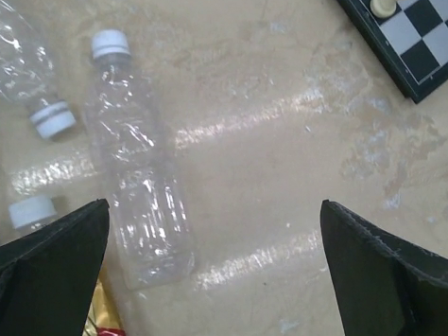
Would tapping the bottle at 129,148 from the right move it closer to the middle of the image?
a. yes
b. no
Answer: b.
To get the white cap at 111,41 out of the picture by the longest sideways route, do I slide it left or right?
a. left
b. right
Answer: b.
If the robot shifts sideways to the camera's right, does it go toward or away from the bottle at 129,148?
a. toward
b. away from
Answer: b.
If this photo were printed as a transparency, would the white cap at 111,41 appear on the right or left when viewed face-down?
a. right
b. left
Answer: a.
